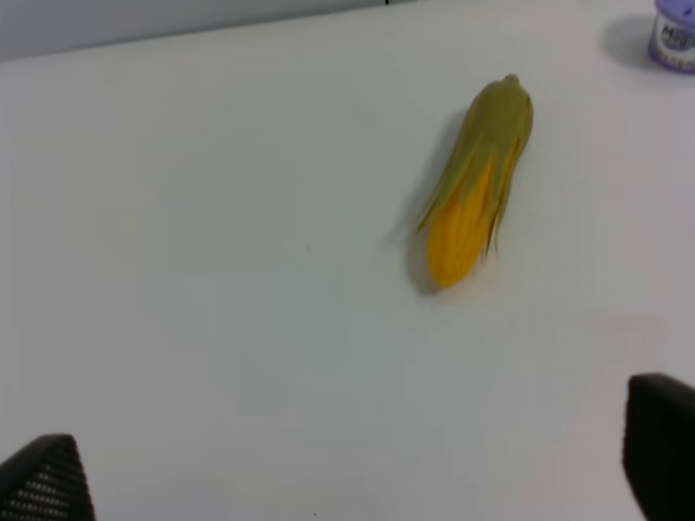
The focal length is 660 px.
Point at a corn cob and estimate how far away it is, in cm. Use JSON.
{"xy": [477, 185], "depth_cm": 42.8}
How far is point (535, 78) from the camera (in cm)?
56.2
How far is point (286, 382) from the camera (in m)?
0.404
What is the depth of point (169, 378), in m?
0.413
